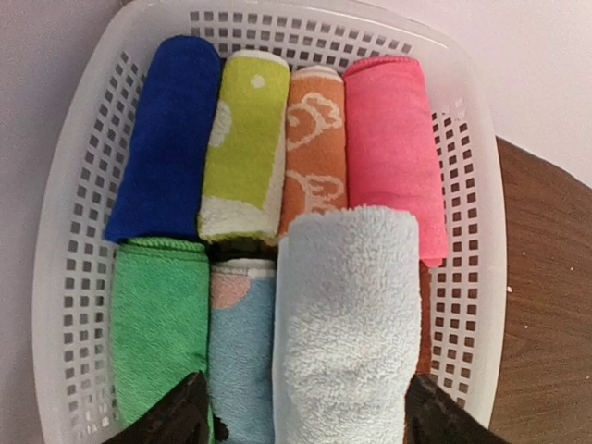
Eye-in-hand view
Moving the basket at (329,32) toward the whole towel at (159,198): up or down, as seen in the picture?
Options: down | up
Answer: down
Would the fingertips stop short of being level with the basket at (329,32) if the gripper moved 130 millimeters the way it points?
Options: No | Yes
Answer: Yes
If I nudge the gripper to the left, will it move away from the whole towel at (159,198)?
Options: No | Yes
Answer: No
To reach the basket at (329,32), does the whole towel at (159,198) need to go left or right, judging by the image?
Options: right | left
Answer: right
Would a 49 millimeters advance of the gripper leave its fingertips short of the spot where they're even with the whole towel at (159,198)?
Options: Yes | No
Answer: Yes
